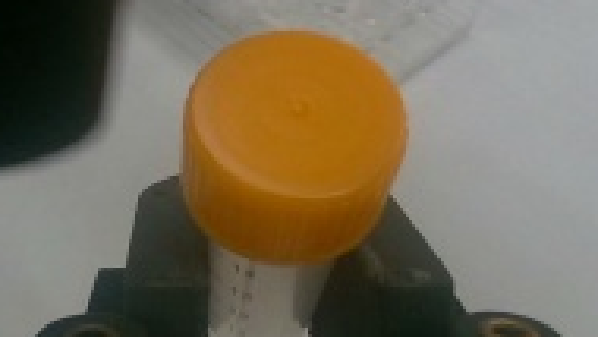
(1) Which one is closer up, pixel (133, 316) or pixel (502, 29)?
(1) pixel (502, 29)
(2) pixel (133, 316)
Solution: 2
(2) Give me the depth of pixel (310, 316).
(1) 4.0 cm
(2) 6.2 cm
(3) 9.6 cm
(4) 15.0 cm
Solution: 3
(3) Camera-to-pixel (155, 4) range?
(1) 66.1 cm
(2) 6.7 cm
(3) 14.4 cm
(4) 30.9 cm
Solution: 4
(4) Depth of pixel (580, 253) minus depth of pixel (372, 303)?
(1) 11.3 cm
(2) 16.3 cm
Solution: 2
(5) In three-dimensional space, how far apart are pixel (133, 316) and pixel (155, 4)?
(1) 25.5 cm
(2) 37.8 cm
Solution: 1
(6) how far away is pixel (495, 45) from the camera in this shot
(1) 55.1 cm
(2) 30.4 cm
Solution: 2
